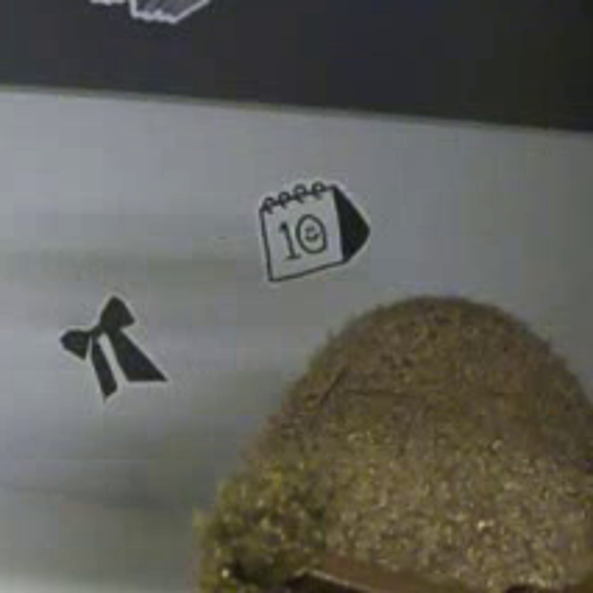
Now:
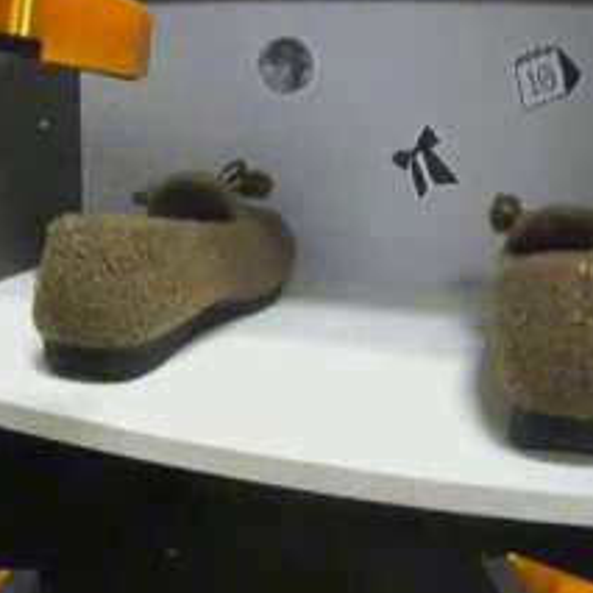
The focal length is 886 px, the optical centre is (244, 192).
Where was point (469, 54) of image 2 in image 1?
[188, 186]
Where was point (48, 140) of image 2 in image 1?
out of view
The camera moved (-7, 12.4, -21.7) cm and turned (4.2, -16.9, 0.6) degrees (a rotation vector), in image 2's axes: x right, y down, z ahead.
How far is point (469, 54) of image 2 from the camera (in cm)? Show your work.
Match in image 1: (188, 186)
Lens distortion: too large to triangulate
Depth by eye ≈ 54.9 cm
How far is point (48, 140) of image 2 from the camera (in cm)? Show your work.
Match in image 1: out of view, so can't triangulate
Depth by eye ≈ 62.4 cm
